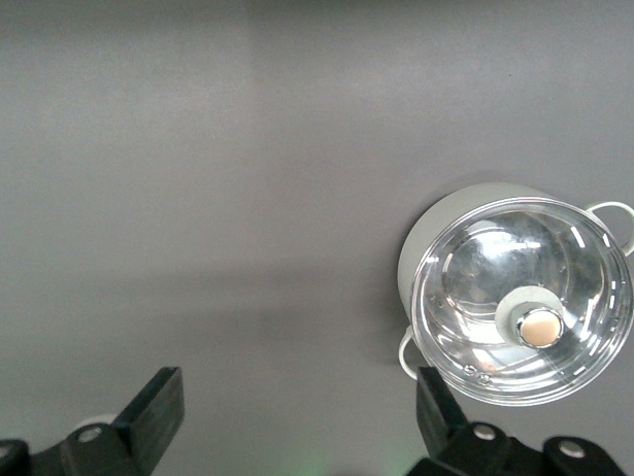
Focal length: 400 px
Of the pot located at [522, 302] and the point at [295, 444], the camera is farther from the point at [295, 444].
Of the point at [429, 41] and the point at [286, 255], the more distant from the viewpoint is the point at [286, 255].
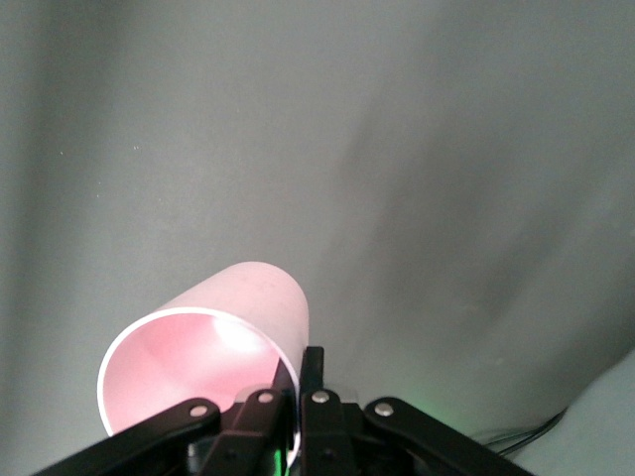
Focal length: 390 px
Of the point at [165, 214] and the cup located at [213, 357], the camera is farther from the point at [165, 214].
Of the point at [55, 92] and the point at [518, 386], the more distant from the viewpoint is the point at [518, 386].
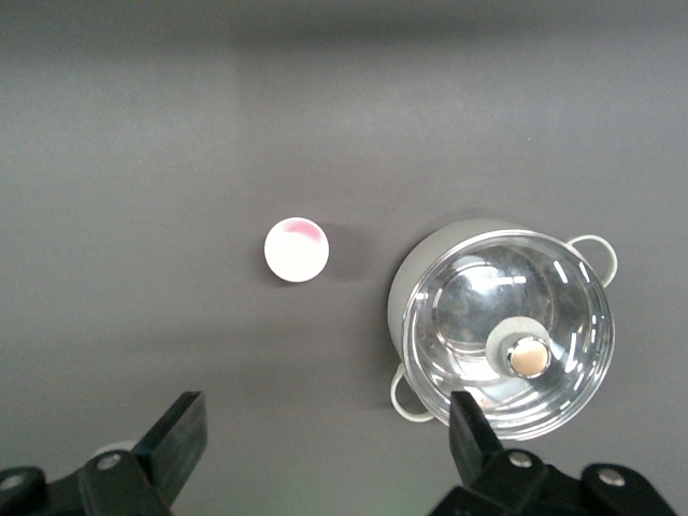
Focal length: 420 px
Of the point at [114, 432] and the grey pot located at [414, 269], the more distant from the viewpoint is the point at [114, 432].
